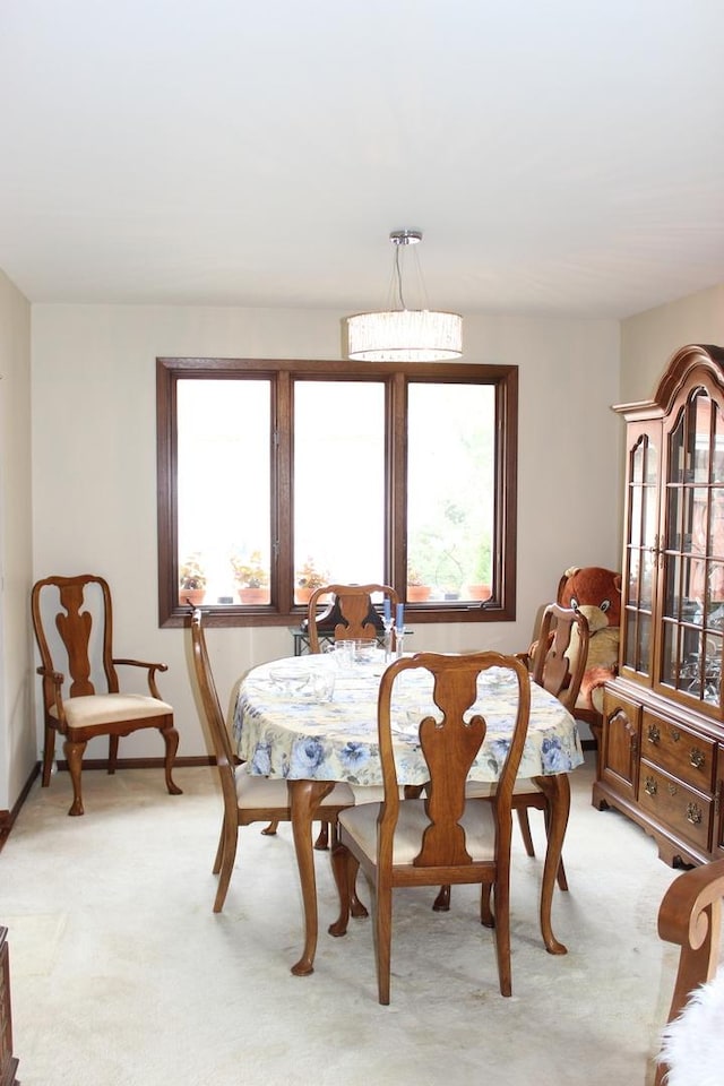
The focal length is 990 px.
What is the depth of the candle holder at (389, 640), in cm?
406.2
